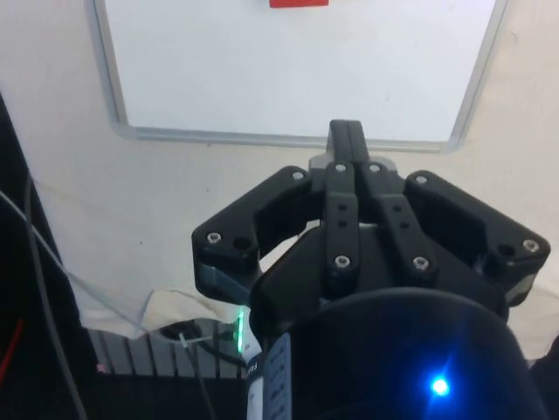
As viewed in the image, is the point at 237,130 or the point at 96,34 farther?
the point at 237,130

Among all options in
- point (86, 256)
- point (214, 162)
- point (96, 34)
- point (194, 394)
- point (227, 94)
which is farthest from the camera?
point (194, 394)

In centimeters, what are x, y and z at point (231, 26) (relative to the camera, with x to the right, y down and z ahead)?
(-4.8, -18.3, 50.8)

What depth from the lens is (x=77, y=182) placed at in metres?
0.669

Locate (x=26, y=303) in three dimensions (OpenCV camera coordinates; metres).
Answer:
(-0.462, 0.152, 0.974)

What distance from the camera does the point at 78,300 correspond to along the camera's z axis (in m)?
0.853

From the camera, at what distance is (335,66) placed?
21.27 inches

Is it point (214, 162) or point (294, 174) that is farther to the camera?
point (214, 162)

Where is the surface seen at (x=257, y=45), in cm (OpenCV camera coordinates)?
(-2.3, -17.0, 52.2)

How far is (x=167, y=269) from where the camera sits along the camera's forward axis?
0.791 meters

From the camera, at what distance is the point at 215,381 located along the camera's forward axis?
3.349 ft

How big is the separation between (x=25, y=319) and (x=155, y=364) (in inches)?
10.17

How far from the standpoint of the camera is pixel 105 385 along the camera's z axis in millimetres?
1015

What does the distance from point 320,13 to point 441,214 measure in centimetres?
37.0

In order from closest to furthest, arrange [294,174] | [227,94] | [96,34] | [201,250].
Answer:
[201,250], [294,174], [96,34], [227,94]

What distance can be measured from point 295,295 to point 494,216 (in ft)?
0.238

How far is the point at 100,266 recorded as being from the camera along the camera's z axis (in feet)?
2.590

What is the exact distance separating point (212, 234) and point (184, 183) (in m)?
0.513

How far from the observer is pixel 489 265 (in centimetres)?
15.8

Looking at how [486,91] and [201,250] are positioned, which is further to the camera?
[486,91]

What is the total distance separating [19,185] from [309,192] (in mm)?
610

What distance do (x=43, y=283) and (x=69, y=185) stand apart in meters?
0.130

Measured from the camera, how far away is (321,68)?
54.1 cm
